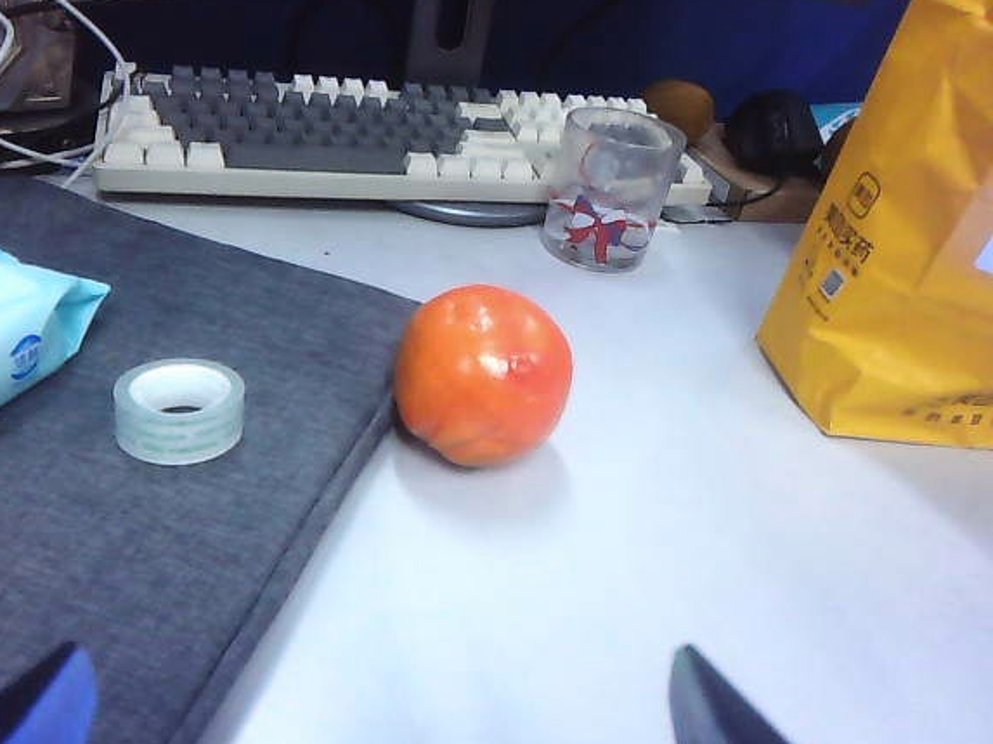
Let me know the depth of the bag at (876, 333). Measure in metres. Round it. Answer in JSON.
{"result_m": 0.39}
Would you mind estimating how wide the glossy reddish-orange orange at (486, 363) is, in metres? Round it. Answer in JSON.
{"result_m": 0.07}
What's the spatial distance between the keyboard at (208, 130) and the bag at (876, 333), in metres? Round it. Answer in JSON.
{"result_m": 0.42}
How far is the glossy reddish-orange orange at (486, 363) from me, looking through this camera, in metres? Round it. Answer in JSON.
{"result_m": 0.30}
